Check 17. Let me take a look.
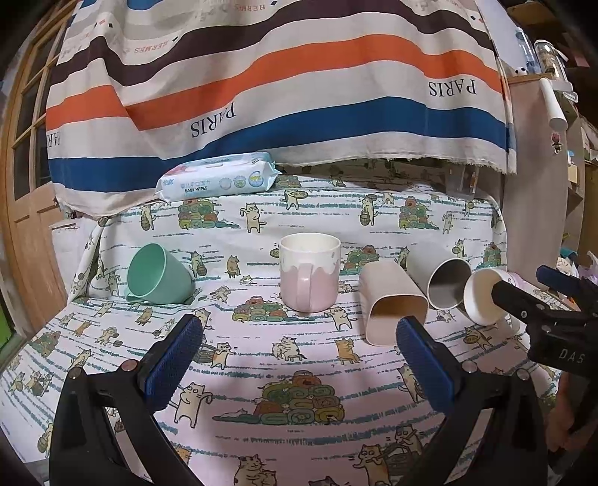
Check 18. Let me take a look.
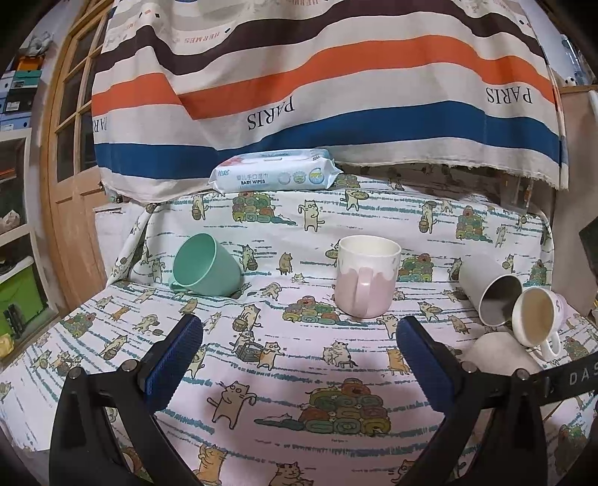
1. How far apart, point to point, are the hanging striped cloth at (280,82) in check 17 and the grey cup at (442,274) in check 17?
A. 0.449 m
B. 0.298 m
A
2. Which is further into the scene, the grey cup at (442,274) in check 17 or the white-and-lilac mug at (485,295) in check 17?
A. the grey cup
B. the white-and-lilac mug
A
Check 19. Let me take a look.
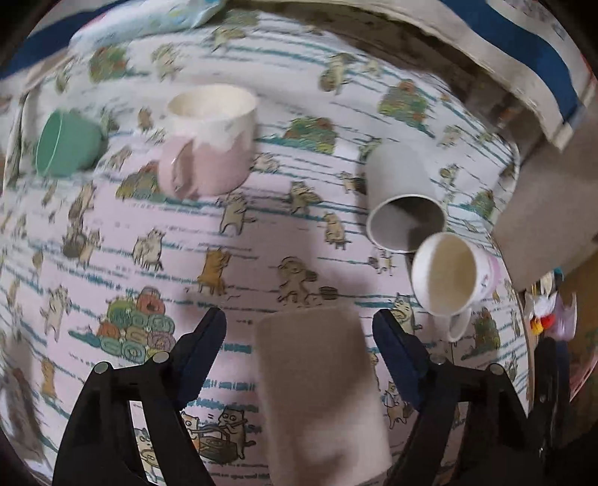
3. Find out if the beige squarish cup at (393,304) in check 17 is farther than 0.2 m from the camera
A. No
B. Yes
B
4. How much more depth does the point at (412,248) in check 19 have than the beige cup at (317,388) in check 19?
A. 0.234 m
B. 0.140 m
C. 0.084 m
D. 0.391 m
B
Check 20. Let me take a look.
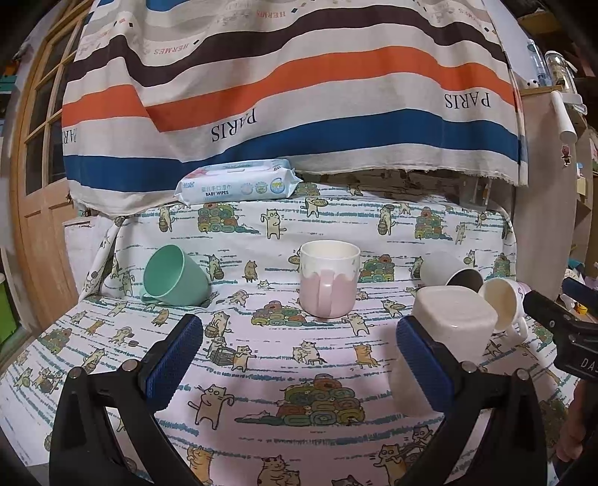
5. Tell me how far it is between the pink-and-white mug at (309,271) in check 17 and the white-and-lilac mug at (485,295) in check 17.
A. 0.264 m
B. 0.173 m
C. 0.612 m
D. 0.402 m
A
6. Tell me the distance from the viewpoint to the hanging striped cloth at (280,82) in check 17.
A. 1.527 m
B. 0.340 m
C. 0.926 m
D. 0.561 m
B
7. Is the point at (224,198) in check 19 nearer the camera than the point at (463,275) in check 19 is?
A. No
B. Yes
A
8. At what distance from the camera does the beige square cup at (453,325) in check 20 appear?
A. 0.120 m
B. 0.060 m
A
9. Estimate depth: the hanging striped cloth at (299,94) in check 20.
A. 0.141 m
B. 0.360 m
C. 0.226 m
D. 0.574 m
B
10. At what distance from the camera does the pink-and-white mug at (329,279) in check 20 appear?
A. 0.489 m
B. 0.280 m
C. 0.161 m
B
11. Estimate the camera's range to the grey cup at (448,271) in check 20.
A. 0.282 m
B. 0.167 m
A
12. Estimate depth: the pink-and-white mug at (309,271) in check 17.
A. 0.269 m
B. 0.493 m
A
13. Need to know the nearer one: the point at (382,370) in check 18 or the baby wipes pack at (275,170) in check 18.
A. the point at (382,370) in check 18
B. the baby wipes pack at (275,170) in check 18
A
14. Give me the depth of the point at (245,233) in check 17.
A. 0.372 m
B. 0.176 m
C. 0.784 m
A
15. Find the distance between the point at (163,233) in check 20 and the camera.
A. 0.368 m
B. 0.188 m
A
